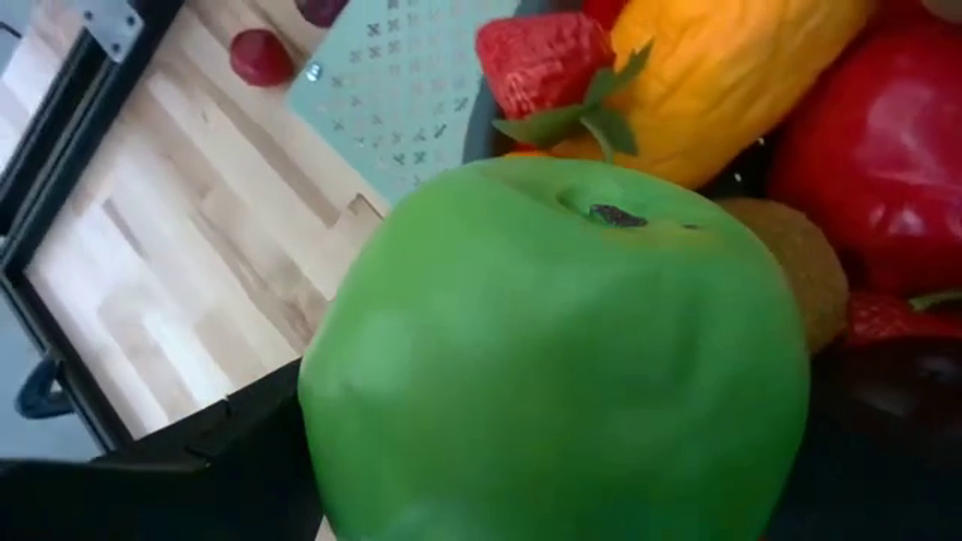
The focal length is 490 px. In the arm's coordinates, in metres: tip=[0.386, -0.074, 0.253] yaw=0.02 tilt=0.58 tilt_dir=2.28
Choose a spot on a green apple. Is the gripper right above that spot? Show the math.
Green apple: at (555, 346)
Where the gripper would land: (530, 359)
Gap right in the image ≈ 0.018 m
Gap up in the image ≈ 0.006 m
Image right, in the arm's axes = (cos(yaw), sin(yaw)) = (cos(0.02), sin(0.02)) = (1.000, 0.020)
Image up, in the arm's axes = (-sin(yaw), cos(yaw)) = (-0.020, 1.000)
Move = gap right * image right + gap up * image up = 0.018 * (1.000, 0.020) + 0.006 * (-0.020, 1.000) = (0.018, 0.006) m
Target = tip + move = (0.386, -0.074) + (0.018, 0.006) = (0.404, -0.068) m
Length of the move = sqrt(0.018^2 + 0.006^2) = 0.019 m
Lined up (within 0.02 m)? 0.019 < 0.02, so yes
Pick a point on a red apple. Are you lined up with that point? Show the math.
Red apple: at (887, 151)
Where the gripper would land: (530, 359)
Gap right in the image ≈ 0.079 m
Gap up in the image ≈ 0.048 m
Image right, in the arm's axes = (cos(yaw), sin(yaw)) = (cos(0.02), sin(0.02)) = (1.000, 0.020)
Image up, in the arm's axes = (-sin(yaw), cos(yaw)) = (-0.020, 1.000)
Move = gap right * image right + gap up * image up = 0.079 * (1.000, 0.020) + 0.048 * (-0.020, 1.000) = (0.078, 0.050) m
Target = tip + move = (0.386, -0.074) + (0.078, 0.050) = (0.464, -0.024) m
Length of the move = sqrt(0.078^2 + 0.050^2) = 0.093 m
Lined up (within 0.02 m)? 0.093 >= 0.02, so no
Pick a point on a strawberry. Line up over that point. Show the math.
Strawberry: at (549, 59)
Where the gripper would land: (530, 359)
Gap right in the image ≈ 0.006 m
Gap up in the image ≈ 0.068 m
Image right, in the arm's axes = (cos(yaw), sin(yaw)) = (cos(0.02), sin(0.02)) = (1.000, 0.020)
Image up, in the arm's axes = (-sin(yaw), cos(yaw)) = (-0.020, 1.000)
Move = gap right * image right + gap up * image up = 0.006 * (1.000, 0.020) + 0.068 * (-0.020, 1.000) = (0.005, 0.068) m
Target = tip + move = (0.386, -0.074) + (0.005, 0.068) = (0.391, -0.006) m
Length of the move = sqrt(0.005^2 + 0.068^2) = 0.068 m
Lined up to begin with (within 0.02 m)? 0.068 >= 0.02, so no
